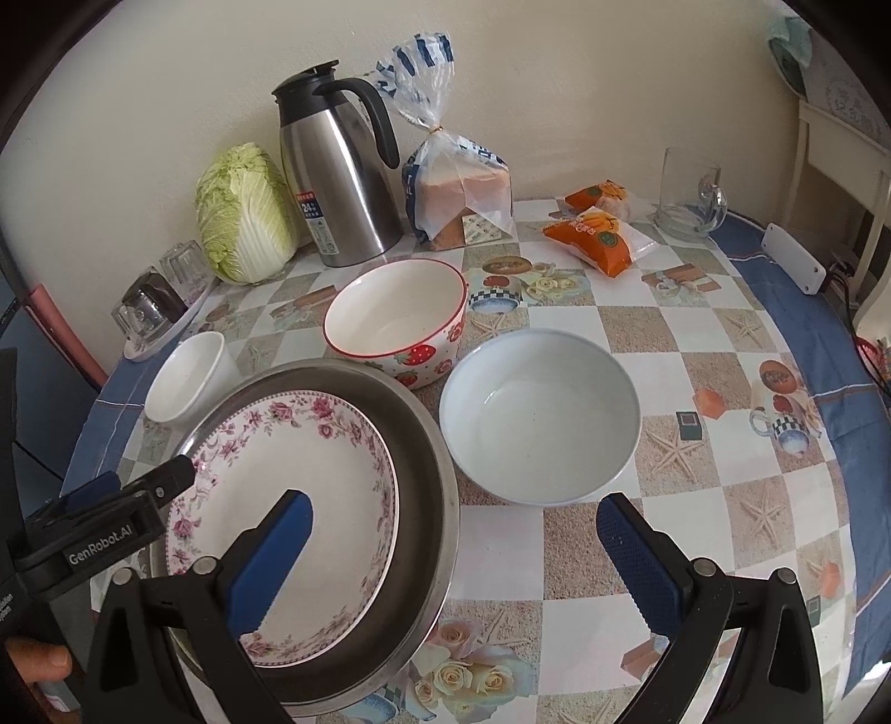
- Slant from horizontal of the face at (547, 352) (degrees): 53°
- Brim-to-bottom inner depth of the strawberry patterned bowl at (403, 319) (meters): 0.057 m
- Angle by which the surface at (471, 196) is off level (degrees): 87°
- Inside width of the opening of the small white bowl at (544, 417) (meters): 0.105 m
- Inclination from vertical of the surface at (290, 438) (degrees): 66°
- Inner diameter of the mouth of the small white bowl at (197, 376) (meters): 0.108 m
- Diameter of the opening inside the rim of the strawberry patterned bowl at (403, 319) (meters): 0.109 m
